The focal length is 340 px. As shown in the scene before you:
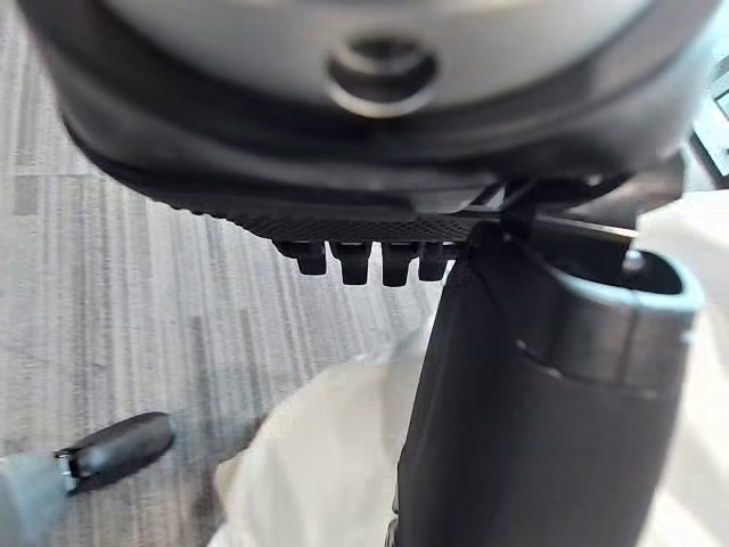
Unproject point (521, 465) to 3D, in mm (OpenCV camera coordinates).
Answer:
(22, 27, 53)

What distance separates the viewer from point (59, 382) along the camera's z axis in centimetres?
50.4

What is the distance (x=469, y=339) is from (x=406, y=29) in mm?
47

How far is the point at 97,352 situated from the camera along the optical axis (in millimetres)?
531

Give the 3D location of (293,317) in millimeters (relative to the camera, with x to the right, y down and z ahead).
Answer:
(-161, 49, 640)

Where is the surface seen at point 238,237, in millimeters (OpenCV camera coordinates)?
(-271, -104, 656)

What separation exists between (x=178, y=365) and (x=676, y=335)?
64.1cm

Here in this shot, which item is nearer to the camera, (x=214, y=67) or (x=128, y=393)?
(x=214, y=67)

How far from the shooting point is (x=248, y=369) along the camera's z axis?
588 mm

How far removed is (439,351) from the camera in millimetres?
70

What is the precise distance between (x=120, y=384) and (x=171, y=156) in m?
0.62

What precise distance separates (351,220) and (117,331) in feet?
2.08

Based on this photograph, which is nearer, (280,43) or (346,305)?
(280,43)

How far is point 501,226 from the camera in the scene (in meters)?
0.06

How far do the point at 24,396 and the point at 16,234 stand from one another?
0.26m

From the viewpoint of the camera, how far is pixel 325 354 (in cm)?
64.0

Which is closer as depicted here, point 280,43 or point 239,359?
point 280,43

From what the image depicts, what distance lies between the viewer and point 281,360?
0.61 m

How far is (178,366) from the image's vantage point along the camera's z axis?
55.8cm

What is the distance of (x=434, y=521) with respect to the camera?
65 mm

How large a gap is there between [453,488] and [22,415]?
684 millimetres
